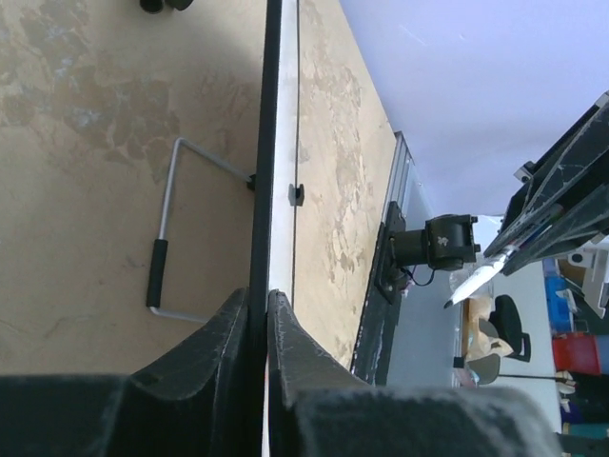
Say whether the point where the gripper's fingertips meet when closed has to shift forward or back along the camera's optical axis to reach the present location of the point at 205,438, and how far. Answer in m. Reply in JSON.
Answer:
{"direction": "back", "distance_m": 0.091}

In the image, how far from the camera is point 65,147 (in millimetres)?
262

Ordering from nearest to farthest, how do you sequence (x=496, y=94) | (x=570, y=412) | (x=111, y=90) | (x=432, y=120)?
(x=111, y=90) → (x=496, y=94) → (x=432, y=120) → (x=570, y=412)

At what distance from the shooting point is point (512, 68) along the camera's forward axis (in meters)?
0.765

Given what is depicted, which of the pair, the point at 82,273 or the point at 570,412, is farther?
the point at 570,412

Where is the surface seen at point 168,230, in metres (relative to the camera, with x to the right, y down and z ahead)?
(-0.111, 0.002, 0.329)

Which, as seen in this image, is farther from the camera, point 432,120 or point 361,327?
point 432,120

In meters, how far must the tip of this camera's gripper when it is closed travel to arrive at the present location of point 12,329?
0.170

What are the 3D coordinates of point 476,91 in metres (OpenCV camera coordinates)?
(0.333, -0.266, 0.814)

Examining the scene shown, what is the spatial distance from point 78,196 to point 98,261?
4.6 cm

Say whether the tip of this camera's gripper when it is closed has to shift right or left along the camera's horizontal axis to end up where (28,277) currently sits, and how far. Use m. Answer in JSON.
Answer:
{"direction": "left", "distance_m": 0.148}

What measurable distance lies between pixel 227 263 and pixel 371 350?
1.129 ft

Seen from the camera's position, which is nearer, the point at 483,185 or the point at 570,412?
the point at 483,185

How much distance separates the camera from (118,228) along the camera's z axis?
28.9 cm

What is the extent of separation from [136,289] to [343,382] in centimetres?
25.8

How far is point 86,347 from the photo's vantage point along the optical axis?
257mm

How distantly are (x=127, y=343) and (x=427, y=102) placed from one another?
30.06 inches

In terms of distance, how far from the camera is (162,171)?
0.332 m

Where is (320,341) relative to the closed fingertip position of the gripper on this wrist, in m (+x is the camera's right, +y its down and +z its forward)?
(0.036, 0.118, 0.372)

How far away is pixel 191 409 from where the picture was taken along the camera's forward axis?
1.85 inches

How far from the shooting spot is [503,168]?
931 millimetres

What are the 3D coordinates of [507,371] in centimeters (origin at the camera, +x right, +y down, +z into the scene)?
(122.8, 86.9, 252.6)

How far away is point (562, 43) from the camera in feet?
2.345

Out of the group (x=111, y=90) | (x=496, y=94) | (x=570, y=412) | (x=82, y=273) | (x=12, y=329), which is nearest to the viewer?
(x=12, y=329)

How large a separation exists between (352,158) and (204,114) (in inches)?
13.56

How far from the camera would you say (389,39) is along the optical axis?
2.550ft
